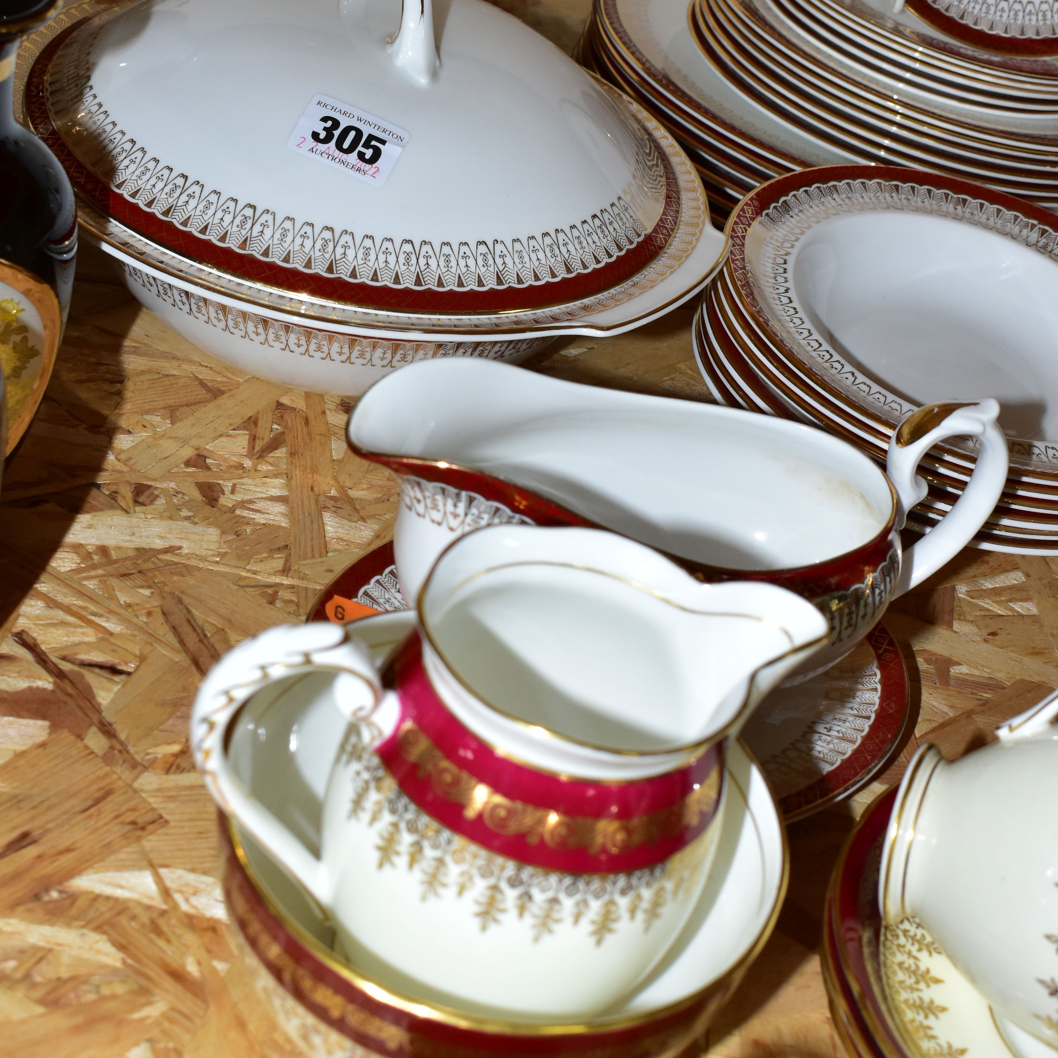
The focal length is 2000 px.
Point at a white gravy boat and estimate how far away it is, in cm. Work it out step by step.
Pixel: (668, 480)
Edge pixels: (349, 436), (981, 524)
Span in pixels = sqrt((981 - 349)**2 + (524 - 436)**2) = 638 px
Physical span ~ 19.8 cm
Distance = focal length * physical span / span in pixels = 2000 * 19.8 / 638 = 62.1 cm
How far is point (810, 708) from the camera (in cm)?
64.8
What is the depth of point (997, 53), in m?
0.93
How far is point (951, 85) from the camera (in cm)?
89.0
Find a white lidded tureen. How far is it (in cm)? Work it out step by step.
Pixel: (362, 170)
Edge pixels: (26, 93), (719, 247)
Span in pixels = sqrt((719 - 26)**2 + (247 - 93)**2) = 710 px
Physical span ~ 23.9 cm
Distance = focal length * physical span / span in pixels = 2000 * 23.9 / 710 = 67.3 cm
